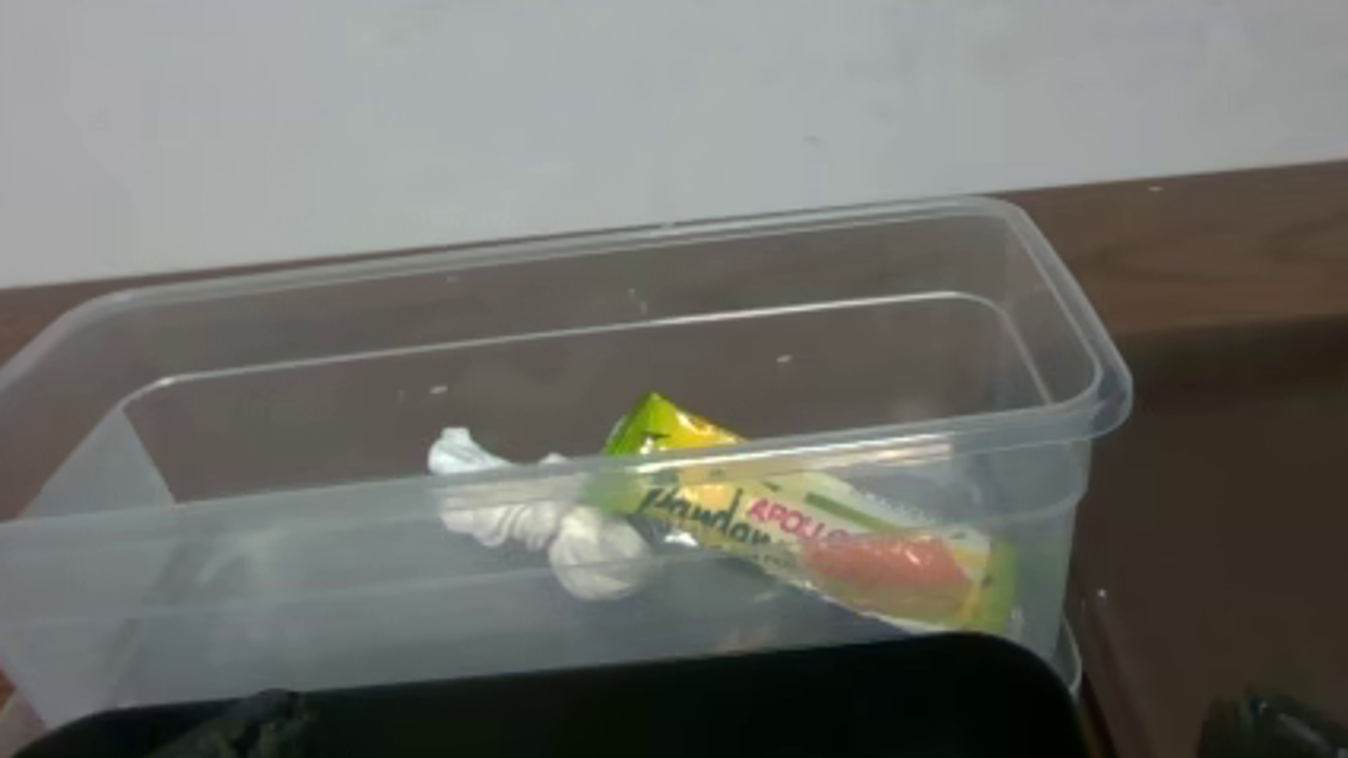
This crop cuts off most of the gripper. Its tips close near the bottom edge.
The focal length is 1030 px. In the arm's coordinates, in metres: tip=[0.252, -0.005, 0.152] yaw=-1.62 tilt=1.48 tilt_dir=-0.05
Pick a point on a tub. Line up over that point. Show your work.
Tub: pixel (534, 318)
Where the gripper would land: below the picture
Gap right in the picture ~ -0.083 m
Gap up in the picture ~ 0.253 m
Picture right, in the arm's axes = (cos(yaw), sin(yaw)) = (cos(-1.62), sin(-1.62)) = (-0.049, -0.999)
Picture up, in the arm's axes = (-sin(yaw), cos(yaw)) = (0.999, -0.049)
Move = gap right * picture right + gap up * picture up = -0.083 * (-0.049, -0.999) + 0.253 * (0.999, -0.049) = (0.257, 0.071) m
Target = tip + move = (0.252, -0.005) + (0.257, 0.071) = (0.509, 0.066) m
Length of the move = sqrt(0.257**2 + 0.071**2) = 0.267 m
Lined up to begin with (within 0.02 m)? 0.267 >= 0.02, so no
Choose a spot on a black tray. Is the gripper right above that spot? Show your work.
Black tray: pixel (693, 712)
Where the gripper would land: below the picture
Gap right in the picture ~ -0.026 m
Gap up in the picture ~ 0.126 m
Picture right, in the arm's axes = (cos(yaw), sin(yaw)) = (cos(-1.62), sin(-1.62)) = (-0.049, -0.999)
Picture up, in the arm's axes = (-sin(yaw), cos(yaw)) = (0.999, -0.049)
Move = gap right * picture right + gap up * picture up = -0.026 * (-0.049, -0.999) + 0.126 * (0.999, -0.049) = (0.127, 0.020) m
Target = tip + move = (0.252, -0.005) + (0.127, 0.020) = (0.379, 0.015) m
Length of the move = sqrt(0.127**2 + 0.020**2) = 0.129 m
Lined up (within 0.02 m)? 0.129 >= 0.02, so no
